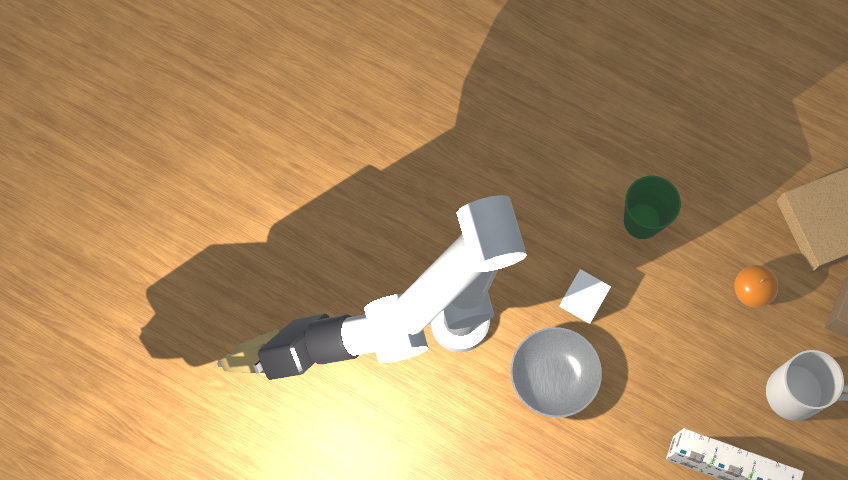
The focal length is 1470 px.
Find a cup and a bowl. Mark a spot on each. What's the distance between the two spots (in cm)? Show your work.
Cup: pixel (650, 206), depth ≈ 233.7 cm
Bowl: pixel (556, 372), depth ≈ 226.3 cm
Difference across the image ≈ 30.1 cm
Depth difference = 233.7 − 226.3 = 7.4 cm
Distance = √(difference across the image² + depth difference²) = √(30.1² + 7.4²) = 31.0 cm
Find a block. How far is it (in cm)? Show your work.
Pixel: (585, 296)
Edges: (574, 314), (595, 278)
Apparent size = √((595 − 574)² + (314 − 278)²) = 42 px
True size ≈ 6.3 cm
Depth = focal length × true size / apparent size = 1470 × 6.3 / 42 = 220.5 cm
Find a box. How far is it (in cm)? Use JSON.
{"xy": [725, 459], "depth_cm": 214.4}
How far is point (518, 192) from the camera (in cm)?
234.4
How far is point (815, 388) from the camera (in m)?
2.262
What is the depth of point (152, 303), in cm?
228.7
